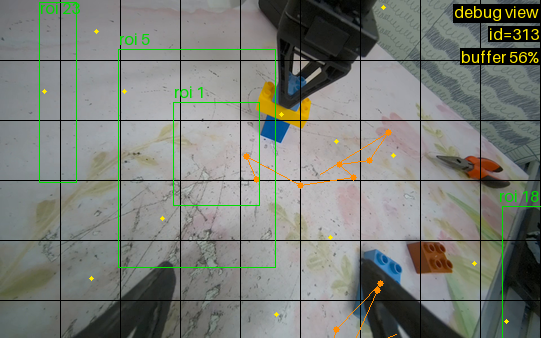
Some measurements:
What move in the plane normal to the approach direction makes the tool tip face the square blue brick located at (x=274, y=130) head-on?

right 10 millimetres; up 10 millimetres

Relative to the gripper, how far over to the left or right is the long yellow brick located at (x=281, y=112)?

right 18 millimetres

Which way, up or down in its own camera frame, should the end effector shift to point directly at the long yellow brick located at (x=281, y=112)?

up

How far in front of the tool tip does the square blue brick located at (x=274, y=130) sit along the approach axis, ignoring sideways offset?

187 millimetres

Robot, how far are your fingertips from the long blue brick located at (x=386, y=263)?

170 millimetres

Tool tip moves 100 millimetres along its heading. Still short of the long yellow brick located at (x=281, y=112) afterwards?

yes

